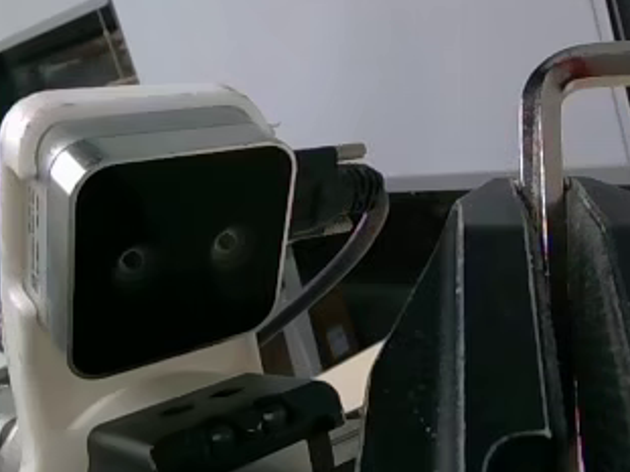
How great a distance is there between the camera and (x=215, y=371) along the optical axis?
0.167 metres

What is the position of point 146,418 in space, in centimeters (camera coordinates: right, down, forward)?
(-2.8, 3.1, 14.7)

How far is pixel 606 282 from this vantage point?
0.070 metres

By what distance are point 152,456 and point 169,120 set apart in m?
0.054

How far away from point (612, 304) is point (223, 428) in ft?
0.276

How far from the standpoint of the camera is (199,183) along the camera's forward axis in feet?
0.454

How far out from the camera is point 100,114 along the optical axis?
0.138 metres

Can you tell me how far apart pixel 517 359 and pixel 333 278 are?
0.467 feet

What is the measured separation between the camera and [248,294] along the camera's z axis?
0.158 metres

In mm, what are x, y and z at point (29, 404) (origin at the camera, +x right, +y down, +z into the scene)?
(-48, 29, 148)

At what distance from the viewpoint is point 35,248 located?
14.0 centimetres

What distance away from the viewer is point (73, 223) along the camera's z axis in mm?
129

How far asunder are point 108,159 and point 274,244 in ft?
0.129

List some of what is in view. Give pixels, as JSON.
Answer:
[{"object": "loose hex key", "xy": [556, 120]}]

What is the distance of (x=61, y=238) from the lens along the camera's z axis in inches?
5.17
